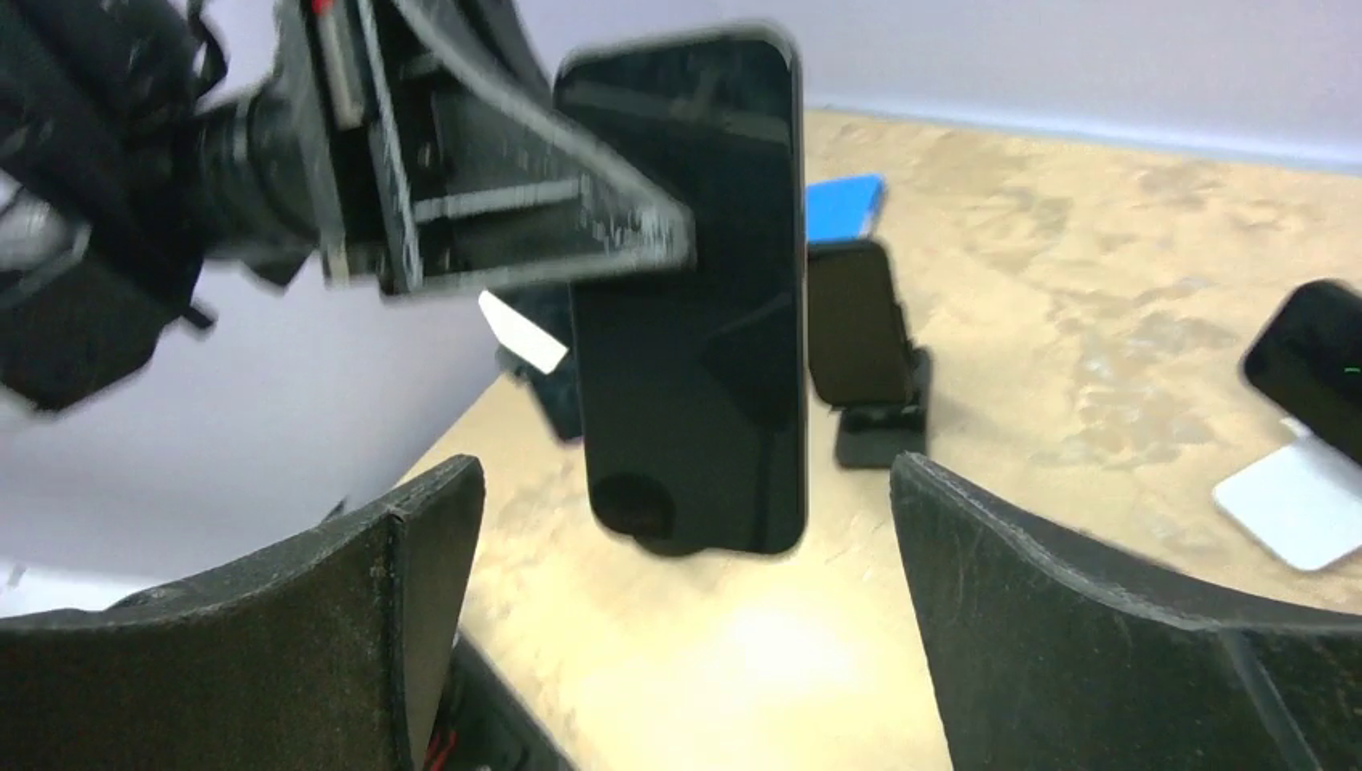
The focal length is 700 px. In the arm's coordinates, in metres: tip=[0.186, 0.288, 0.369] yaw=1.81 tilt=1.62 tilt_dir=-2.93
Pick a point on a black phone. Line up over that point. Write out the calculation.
Black phone: pixel (1303, 362)
Spot straight below the gripper: below the picture
Error right in the picture ≈ 0.257 m
Error up in the picture ≈ 0.180 m
Picture right, in the arm's axes = (cos(yaw), sin(yaw)) = (cos(1.81), sin(1.81)) = (-0.237, 0.972)
Picture up, in the arm's axes = (-sin(yaw), cos(yaw)) = (-0.972, -0.237)
Move = error right * picture right + error up * picture up = 0.257 * (-0.237, 0.972) + 0.180 * (-0.972, -0.237) = (-0.236, 0.207) m
Goal = tip + move = (0.186, 0.288) + (-0.236, 0.207) = (-0.050, 0.495) m
Length of the move = sqrt((-0.236)^2 + 0.207^2) = 0.314 m
Already lined up (within 0.02 m)? 0.314 >= 0.02, so no
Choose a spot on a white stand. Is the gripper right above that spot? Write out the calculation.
White stand: pixel (1293, 497)
Spot straight below the gripper: below the picture
Error right in the picture ≈ 0.246 m
Error up in the picture ≈ 0.140 m
Picture right, in the arm's axes = (cos(yaw), sin(yaw)) = (cos(1.81), sin(1.81)) = (-0.237, 0.972)
Picture up, in the arm's axes = (-sin(yaw), cos(yaw)) = (-0.972, -0.237)
Move = error right * picture right + error up * picture up = 0.246 * (-0.237, 0.972) + 0.140 * (-0.972, -0.237) = (-0.194, 0.206) m
Goal = tip + move = (0.186, 0.288) + (-0.194, 0.206) = (-0.008, 0.494) m
Length of the move = sqrt((-0.194)^2 + 0.206^2) = 0.283 m
Lined up (within 0.02 m)? 0.283 >= 0.02, so no
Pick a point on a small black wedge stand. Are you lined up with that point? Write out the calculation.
Small black wedge stand: pixel (868, 362)
Spot straight below the gripper: below the picture
Error right in the picture ≈ 0.027 m
Error up in the picture ≈ 0.263 m
Picture right, in the arm's axes = (cos(yaw), sin(yaw)) = (cos(1.81), sin(1.81)) = (-0.237, 0.972)
Picture up, in the arm's axes = (-sin(yaw), cos(yaw)) = (-0.972, -0.237)
Move = error right * picture right + error up * picture up = 0.027 * (-0.237, 0.972) + 0.263 * (-0.972, -0.237) = (-0.262, -0.036) m
Goal = tip + move = (0.186, 0.288) + (-0.262, -0.036) = (-0.076, 0.252) m
Length of the move = sqrt((-0.262)^2 + (-0.036)^2) = 0.264 m
Lined up (within 0.02 m)? 0.264 >= 0.02, so no
